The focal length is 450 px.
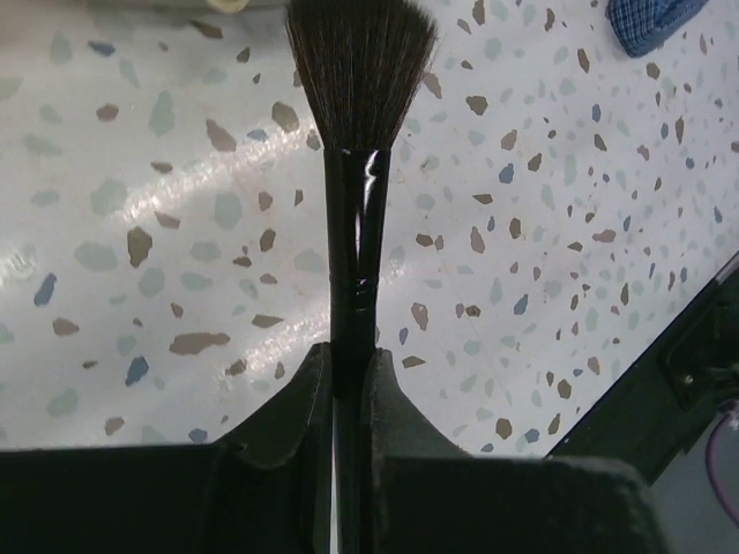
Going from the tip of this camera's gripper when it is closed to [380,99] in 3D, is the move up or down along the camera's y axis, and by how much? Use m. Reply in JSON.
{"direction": "up", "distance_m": 0.070}

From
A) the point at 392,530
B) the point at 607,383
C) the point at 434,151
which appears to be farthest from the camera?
the point at 607,383

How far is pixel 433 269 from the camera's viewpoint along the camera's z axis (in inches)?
12.53

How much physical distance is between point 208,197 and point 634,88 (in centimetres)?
39.6

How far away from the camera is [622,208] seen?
41.1 centimetres

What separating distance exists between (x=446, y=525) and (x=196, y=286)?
242mm

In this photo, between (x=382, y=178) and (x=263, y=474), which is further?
(x=382, y=178)

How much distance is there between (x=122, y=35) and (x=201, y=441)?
22.0 centimetres

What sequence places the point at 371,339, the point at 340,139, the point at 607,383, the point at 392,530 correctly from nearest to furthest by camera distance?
1. the point at 392,530
2. the point at 340,139
3. the point at 371,339
4. the point at 607,383

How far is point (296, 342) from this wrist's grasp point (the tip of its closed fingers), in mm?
133

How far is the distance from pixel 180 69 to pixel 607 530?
10.90 inches

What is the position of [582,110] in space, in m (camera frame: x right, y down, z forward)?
(0.177, -0.147, 0.384)

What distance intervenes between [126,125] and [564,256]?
328mm

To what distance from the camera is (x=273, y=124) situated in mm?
265

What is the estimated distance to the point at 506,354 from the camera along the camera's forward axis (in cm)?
35.1

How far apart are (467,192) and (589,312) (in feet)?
0.541

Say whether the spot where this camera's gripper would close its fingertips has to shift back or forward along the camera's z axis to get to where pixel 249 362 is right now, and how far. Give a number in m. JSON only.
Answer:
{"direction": "forward", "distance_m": 0.113}

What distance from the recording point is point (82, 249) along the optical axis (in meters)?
0.223

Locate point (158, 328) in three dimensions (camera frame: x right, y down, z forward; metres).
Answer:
(-0.117, 0.025, 0.239)

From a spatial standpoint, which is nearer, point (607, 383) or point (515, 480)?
point (515, 480)

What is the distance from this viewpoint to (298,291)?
0.274 metres

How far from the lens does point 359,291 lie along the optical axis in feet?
0.430

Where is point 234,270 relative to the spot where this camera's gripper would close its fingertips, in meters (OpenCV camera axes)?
(-0.073, -0.030, 0.108)

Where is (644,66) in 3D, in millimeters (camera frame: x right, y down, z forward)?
(254, -203, 422)

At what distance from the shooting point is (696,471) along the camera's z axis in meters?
0.472

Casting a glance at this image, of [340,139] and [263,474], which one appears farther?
[340,139]

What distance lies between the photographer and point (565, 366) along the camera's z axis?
1.251 ft
